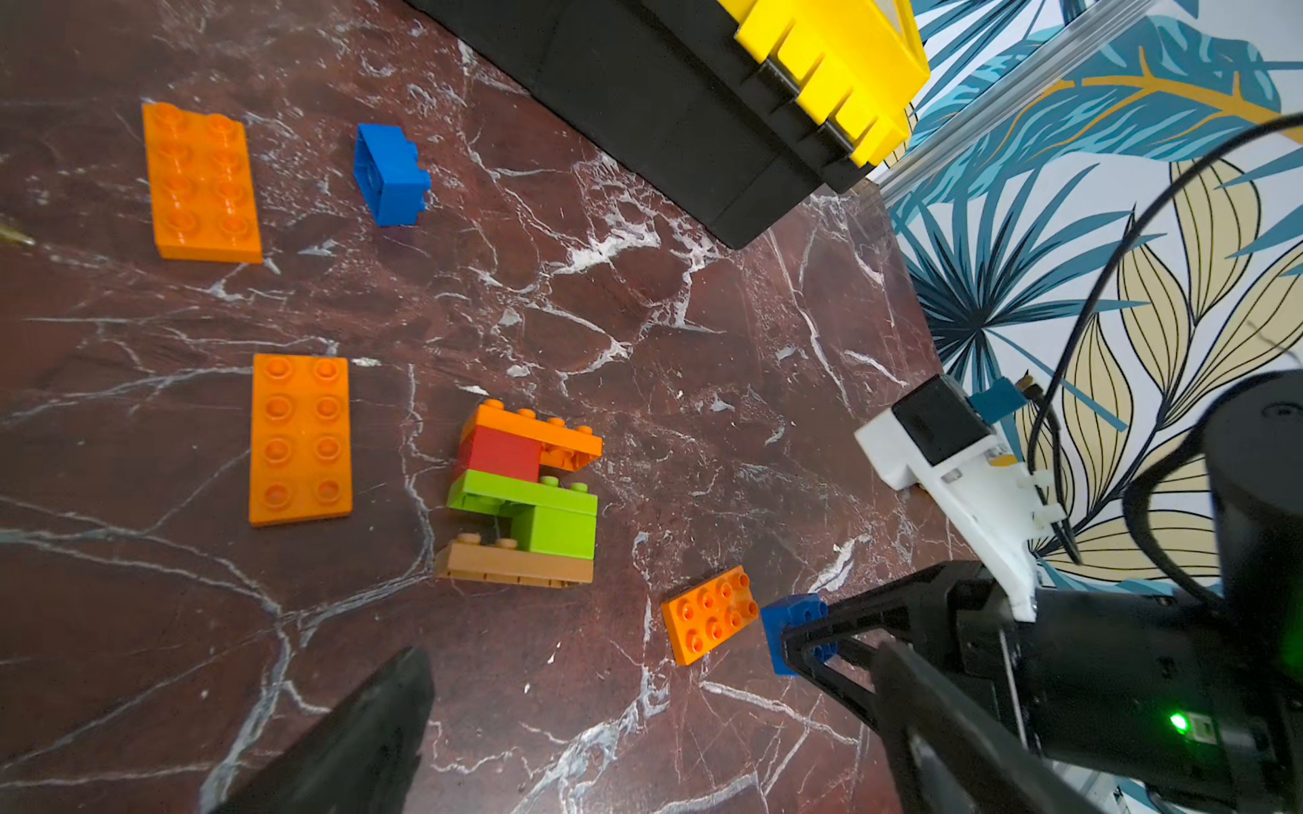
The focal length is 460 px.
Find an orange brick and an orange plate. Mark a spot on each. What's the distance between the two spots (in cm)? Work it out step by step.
Orange brick: at (300, 456), depth ~ 18.2 cm
Orange plate: at (716, 608), depth ~ 27.2 cm
Difference in the image plane ~ 20.3 cm
Depth difference = 27.2 - 18.2 = 9.0 cm
Total distance = sqrt(difference in the image plane**2 + depth difference**2) = sqrt(20.3**2 + 9.0**2) = 22.2 cm
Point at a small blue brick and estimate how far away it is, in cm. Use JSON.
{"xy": [391, 179], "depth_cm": 21.9}
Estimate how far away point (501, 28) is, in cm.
30.1
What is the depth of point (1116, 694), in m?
0.149
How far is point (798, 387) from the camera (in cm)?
41.8
